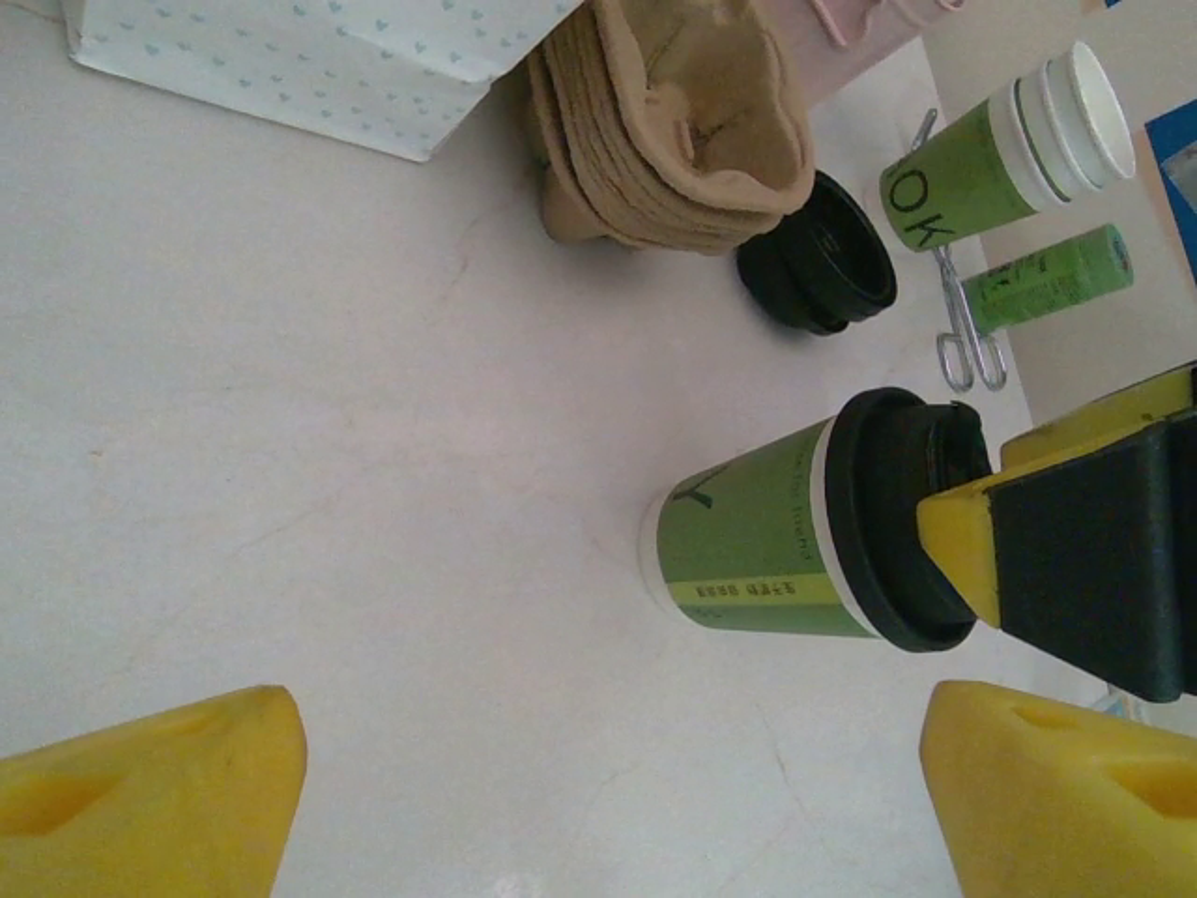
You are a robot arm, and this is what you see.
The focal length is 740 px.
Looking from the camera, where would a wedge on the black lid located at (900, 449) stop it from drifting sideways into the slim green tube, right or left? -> right
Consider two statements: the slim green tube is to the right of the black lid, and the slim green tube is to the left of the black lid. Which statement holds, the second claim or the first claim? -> the first claim
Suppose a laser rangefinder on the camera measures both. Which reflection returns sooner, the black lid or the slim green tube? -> the black lid
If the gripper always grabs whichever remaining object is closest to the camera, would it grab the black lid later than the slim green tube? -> no
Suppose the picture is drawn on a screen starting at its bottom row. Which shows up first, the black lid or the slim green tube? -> the black lid
